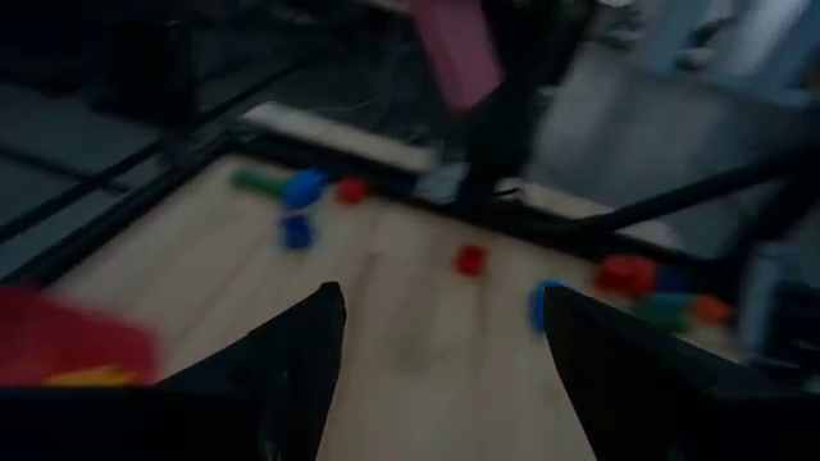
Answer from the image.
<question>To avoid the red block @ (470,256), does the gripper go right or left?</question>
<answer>left</answer>
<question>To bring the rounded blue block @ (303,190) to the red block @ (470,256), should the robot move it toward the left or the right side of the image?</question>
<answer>right</answer>
